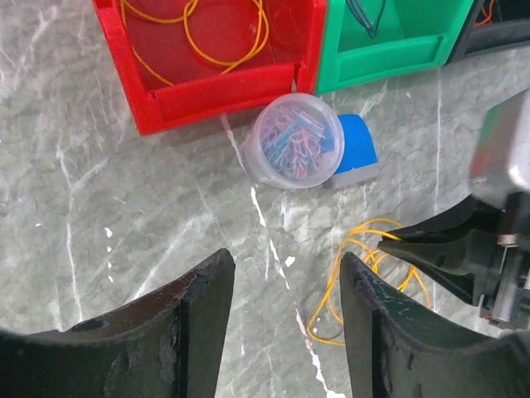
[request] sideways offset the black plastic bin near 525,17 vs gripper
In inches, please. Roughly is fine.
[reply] Right: 8 inches.
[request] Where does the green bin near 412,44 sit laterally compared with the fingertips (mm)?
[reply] Right: 86 millimeters.
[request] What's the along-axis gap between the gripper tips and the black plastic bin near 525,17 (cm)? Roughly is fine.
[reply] About 27 centimeters.
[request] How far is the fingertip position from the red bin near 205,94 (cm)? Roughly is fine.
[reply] About 13 centimeters.
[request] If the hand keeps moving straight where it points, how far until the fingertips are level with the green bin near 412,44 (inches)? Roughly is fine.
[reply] About 8 inches.
